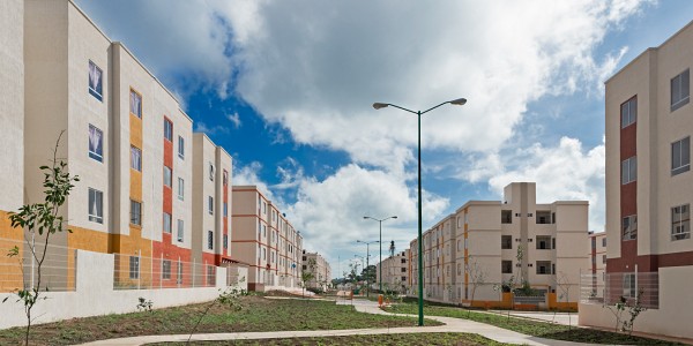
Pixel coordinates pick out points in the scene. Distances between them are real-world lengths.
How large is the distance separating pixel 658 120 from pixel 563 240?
41.2m

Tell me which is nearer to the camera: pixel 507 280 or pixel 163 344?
pixel 163 344

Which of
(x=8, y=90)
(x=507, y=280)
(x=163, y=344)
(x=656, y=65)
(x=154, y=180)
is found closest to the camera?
(x=163, y=344)

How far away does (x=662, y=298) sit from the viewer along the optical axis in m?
22.3

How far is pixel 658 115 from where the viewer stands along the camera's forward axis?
2556 centimetres

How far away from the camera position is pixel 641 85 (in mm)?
26703

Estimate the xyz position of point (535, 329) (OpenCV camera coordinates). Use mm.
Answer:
(7530, 6241, 21984)

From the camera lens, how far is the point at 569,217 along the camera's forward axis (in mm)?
64188

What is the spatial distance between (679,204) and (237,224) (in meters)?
52.3

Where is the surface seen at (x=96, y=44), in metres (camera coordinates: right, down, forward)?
(-12.28, -6.33, 27.08)

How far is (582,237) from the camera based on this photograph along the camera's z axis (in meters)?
63.6

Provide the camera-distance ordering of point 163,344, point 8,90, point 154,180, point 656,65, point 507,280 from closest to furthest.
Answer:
point 163,344 < point 8,90 < point 656,65 < point 154,180 < point 507,280

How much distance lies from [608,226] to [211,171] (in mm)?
33928

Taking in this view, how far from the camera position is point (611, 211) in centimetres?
2945

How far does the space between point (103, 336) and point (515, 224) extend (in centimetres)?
5688

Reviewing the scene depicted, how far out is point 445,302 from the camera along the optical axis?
244 feet

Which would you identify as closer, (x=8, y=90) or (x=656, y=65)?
(x=8, y=90)

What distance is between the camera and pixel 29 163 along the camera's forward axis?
2380cm

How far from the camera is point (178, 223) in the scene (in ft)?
132

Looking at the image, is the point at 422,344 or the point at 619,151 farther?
the point at 619,151

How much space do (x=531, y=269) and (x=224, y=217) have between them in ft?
119

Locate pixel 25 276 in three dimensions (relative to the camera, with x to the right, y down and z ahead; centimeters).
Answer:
(-1217, 393, 2094)

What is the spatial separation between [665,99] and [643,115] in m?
1.47
